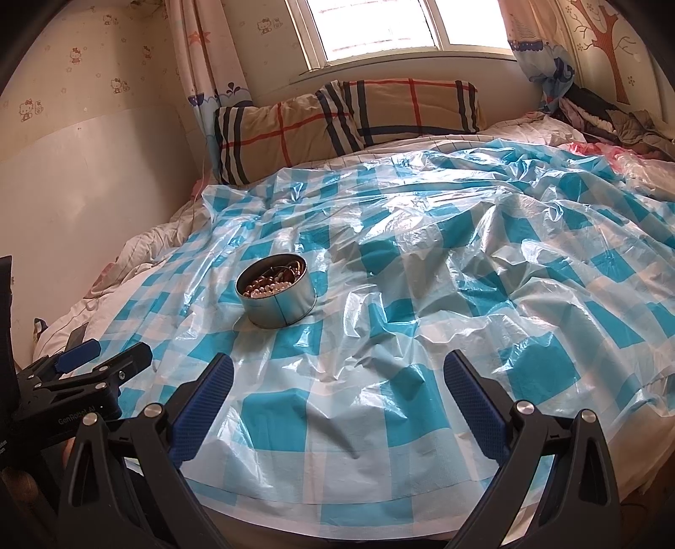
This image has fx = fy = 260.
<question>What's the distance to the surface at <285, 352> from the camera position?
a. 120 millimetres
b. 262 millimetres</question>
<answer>b.</answer>
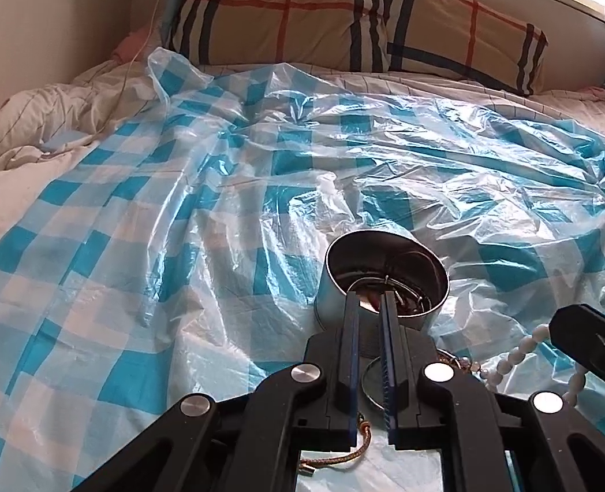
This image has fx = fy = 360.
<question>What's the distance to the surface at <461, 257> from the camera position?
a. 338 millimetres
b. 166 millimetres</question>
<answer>a.</answer>
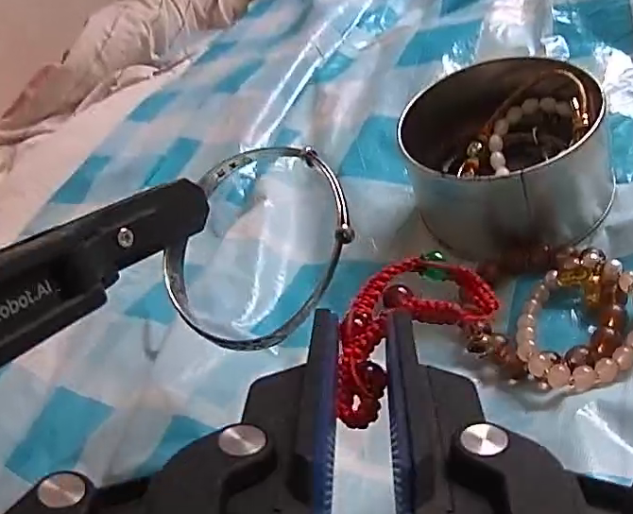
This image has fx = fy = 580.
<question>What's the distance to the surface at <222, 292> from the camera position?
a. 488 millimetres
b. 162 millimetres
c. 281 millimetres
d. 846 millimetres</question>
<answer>c.</answer>
